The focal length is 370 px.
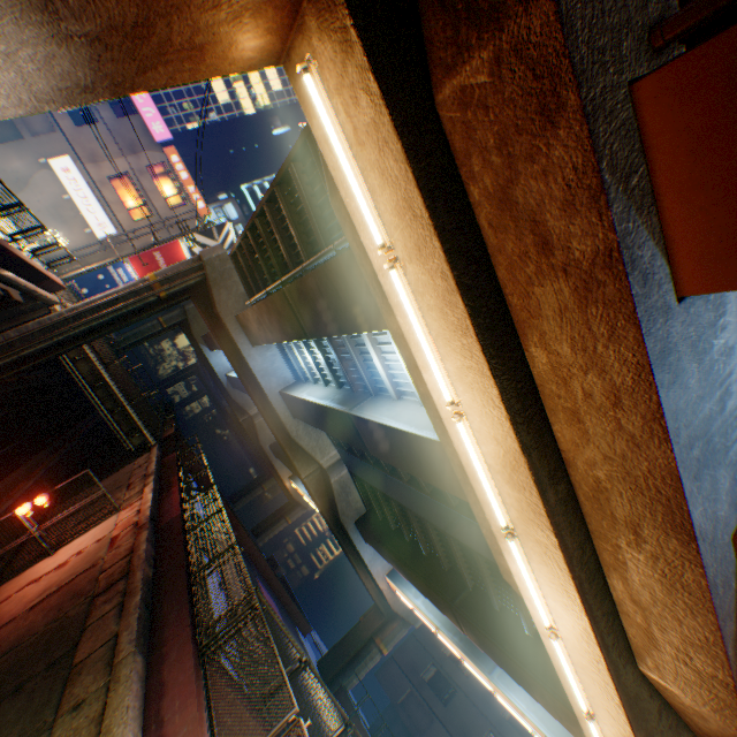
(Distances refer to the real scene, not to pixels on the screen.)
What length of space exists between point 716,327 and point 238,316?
2159cm

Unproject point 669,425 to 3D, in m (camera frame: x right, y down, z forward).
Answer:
(3.16, 0.60, 3.86)

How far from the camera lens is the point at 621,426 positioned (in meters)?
4.26

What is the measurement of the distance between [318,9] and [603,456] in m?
6.04

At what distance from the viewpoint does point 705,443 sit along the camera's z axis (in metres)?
4.28

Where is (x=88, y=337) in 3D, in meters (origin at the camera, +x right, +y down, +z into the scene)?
(-15.49, -1.69, 20.36)

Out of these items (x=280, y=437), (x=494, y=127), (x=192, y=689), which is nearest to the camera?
(x=494, y=127)

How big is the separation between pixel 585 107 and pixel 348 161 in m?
2.65

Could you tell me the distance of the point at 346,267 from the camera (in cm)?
909

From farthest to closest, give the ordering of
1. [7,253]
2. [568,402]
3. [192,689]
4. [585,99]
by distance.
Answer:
[7,253]
[192,689]
[568,402]
[585,99]

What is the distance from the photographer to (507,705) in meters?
18.7

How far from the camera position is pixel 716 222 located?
3363 millimetres

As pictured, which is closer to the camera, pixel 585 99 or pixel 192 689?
pixel 585 99

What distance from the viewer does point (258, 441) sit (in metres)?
50.3

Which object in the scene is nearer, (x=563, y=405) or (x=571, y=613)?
(x=563, y=405)

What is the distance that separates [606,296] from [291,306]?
11.5 m

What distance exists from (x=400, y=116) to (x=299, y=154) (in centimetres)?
861

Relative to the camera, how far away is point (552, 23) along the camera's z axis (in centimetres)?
289

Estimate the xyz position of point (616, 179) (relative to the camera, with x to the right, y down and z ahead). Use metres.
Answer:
(2.20, -1.68, 3.27)

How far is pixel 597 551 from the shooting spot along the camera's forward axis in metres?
5.73

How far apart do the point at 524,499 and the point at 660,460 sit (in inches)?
74.4

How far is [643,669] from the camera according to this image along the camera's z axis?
21.0ft

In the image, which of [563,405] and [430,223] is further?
[563,405]
